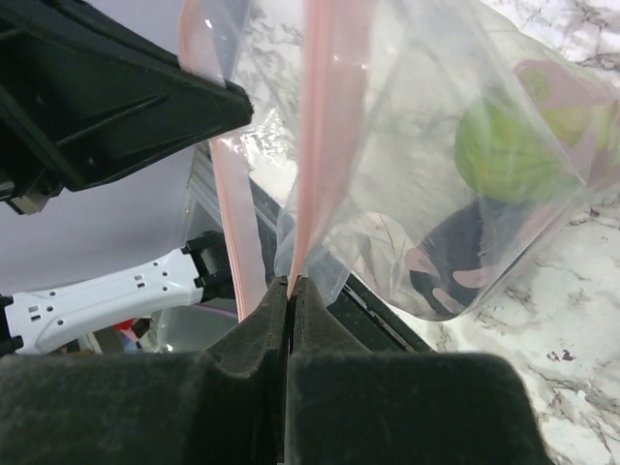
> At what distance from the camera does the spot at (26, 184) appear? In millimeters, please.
about 150 mm
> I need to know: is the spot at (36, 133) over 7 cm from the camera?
yes
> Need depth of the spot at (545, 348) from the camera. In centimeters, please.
about 34.2 cm
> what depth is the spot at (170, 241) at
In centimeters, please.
about 83.0 cm
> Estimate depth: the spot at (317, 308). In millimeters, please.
about 106 mm
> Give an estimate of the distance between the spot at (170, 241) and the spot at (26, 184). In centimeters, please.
about 70.9 cm
